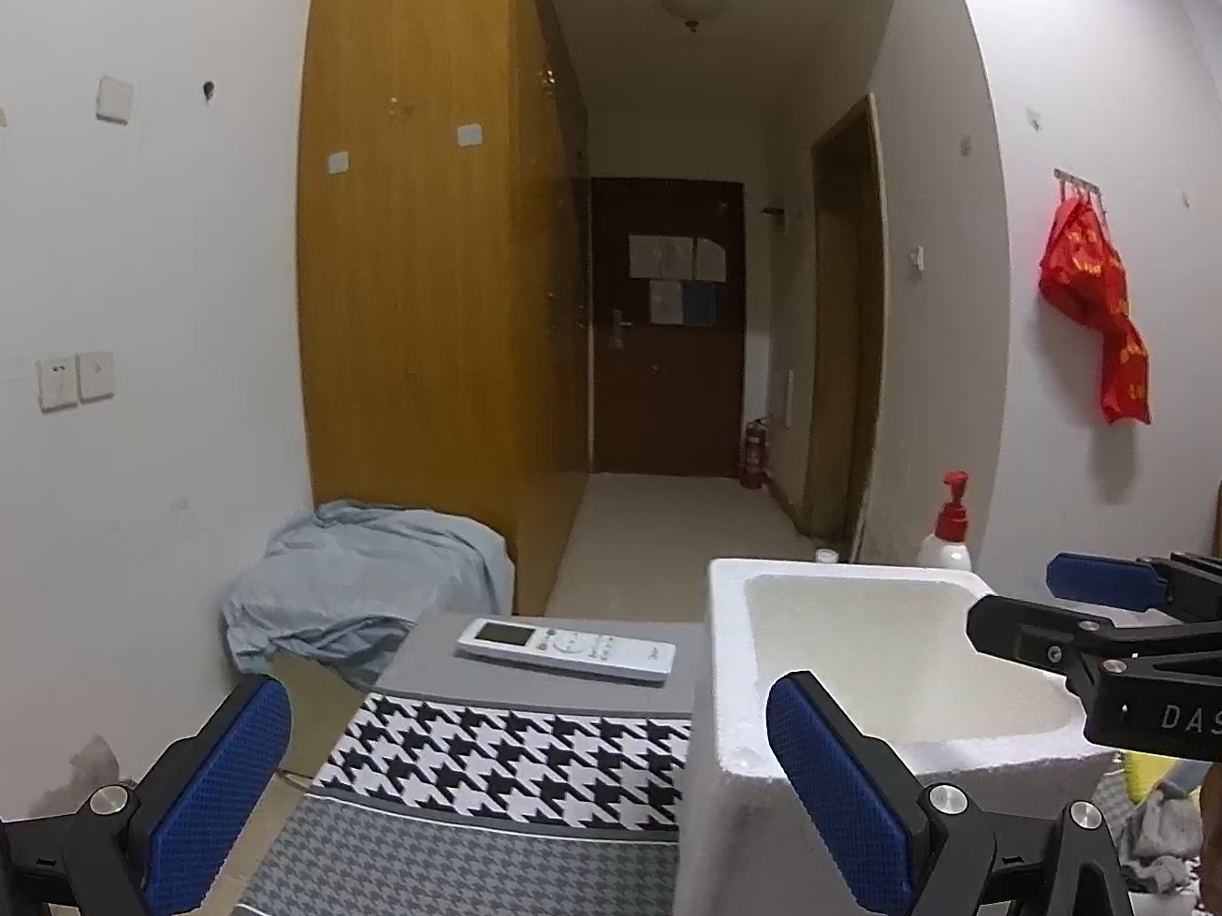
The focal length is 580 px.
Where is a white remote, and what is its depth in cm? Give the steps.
Position in the image: (567, 650)
Opposite edges: (458, 636), (672, 666)
Span in pixels = √((672 - 458)² + (666 - 636)²) = 216 px
Physical span ≈ 19.7 cm
Depth = focal length × physical span / span in pixels = 580 × 19.7 / 216 = 52.9 cm
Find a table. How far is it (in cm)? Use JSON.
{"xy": [504, 793], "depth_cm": 35.2}
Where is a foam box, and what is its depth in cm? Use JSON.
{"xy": [757, 793], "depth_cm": 15.3}
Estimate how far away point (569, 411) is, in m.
2.657
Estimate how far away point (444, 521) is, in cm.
146.0
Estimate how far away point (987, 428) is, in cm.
115.0
